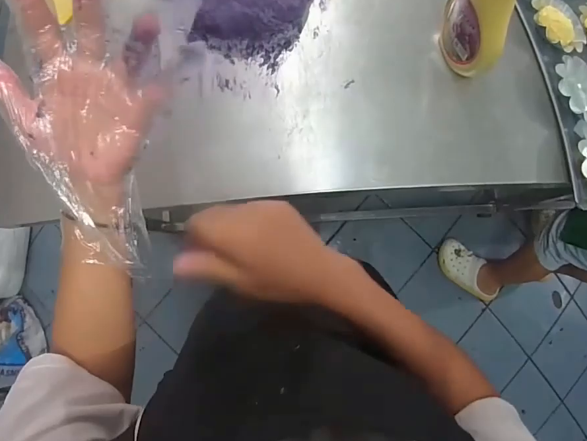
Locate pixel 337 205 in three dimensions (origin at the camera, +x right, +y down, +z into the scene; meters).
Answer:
(0.147, -0.051, 1.358)

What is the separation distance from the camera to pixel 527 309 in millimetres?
1337

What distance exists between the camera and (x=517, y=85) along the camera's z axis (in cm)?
49.8

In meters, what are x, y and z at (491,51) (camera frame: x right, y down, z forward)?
(0.244, -0.198, 0.412)

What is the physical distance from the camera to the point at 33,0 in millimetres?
187

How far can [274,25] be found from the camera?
502mm

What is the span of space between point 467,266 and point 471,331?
0.248 metres

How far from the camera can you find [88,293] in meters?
0.302

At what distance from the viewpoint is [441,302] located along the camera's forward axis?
1.327m

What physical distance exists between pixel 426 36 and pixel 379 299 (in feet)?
1.292

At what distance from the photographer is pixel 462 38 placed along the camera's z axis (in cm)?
44.1

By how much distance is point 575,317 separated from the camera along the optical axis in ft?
4.306

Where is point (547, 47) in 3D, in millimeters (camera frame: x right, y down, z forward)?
(419, -274, 513)

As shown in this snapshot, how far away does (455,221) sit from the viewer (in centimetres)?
139.1
